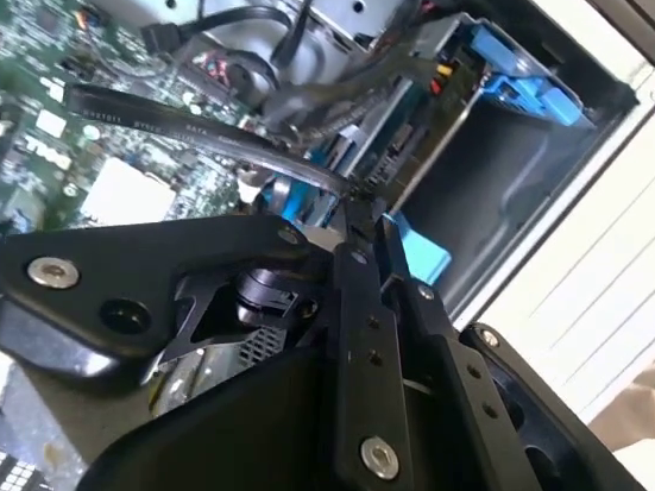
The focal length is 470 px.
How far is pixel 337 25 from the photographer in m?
0.208

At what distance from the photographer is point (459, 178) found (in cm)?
26.0

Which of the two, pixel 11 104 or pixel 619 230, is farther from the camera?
pixel 619 230

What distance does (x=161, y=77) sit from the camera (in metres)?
0.285

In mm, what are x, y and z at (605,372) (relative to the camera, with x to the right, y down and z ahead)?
(255, 117, 417)

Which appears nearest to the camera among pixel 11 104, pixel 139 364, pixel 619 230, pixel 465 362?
pixel 139 364

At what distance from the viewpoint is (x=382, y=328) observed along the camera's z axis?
0.092m

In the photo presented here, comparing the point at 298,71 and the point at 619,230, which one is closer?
the point at 298,71

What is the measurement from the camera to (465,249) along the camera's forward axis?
0.705 ft

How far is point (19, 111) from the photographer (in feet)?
0.945

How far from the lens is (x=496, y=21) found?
6.42 inches

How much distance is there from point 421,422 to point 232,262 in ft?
0.155

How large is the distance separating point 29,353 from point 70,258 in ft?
0.051

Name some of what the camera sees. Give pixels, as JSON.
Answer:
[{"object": "thin black flat wire", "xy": [170, 120]}]

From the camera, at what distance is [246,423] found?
0.223 feet

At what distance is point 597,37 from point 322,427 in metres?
0.151

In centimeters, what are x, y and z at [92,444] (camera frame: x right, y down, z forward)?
(-3.1, 2.6, 6.2)

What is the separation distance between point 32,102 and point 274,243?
259 mm
